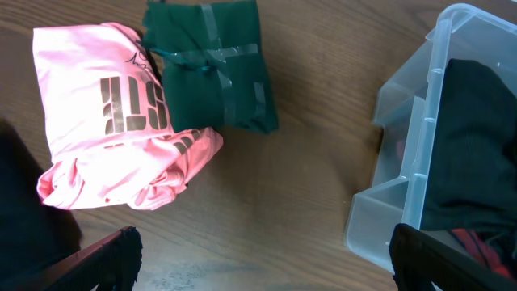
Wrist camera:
Given the black garment near <471, 196> and the pink garment near <124, 162>, the object more distant from the gripper's fingertips is the black garment.
Measured from the gripper's fingertips, the farther of the container near <472, 35> and the dark green garment near <216, 83> is the container.
